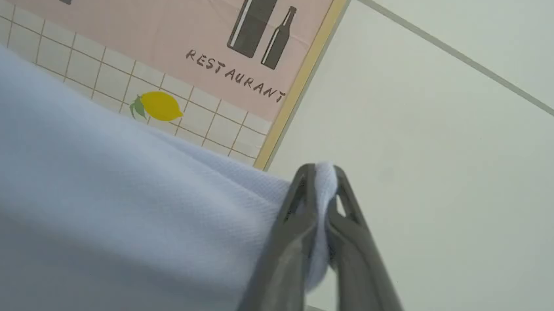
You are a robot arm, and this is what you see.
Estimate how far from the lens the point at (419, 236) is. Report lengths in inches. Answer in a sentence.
The point at (419, 236) lies at roughly 34.2 inches from the camera.
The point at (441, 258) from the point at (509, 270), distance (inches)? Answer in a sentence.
distance from the point at (441, 258) to the point at (509, 270) is roughly 9.1 inches
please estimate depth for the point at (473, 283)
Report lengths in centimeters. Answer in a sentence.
The point at (473, 283) appears at a camera distance of 93.1 centimeters.
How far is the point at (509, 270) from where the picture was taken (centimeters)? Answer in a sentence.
From the lens, the point at (509, 270) is about 91.2 centimeters away.
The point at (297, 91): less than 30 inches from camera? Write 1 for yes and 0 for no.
1
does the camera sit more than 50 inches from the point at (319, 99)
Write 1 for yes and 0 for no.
0
